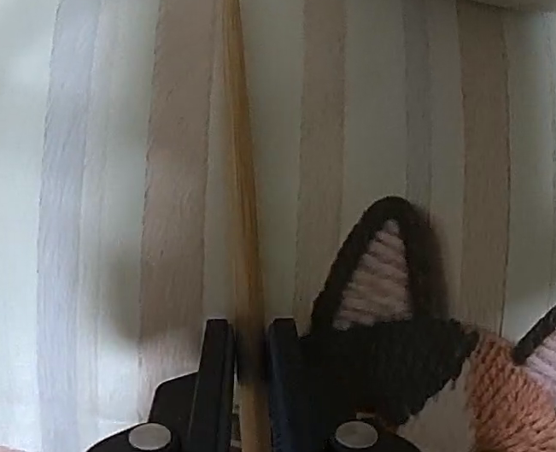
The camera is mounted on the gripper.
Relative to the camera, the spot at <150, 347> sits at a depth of 127 mm.
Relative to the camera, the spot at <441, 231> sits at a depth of 137 mm.
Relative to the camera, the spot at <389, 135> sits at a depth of 134 mm.
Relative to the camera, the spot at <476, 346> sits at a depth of 138 mm.
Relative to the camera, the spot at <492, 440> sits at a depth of 138 mm.
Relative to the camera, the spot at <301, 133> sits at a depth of 131 mm.
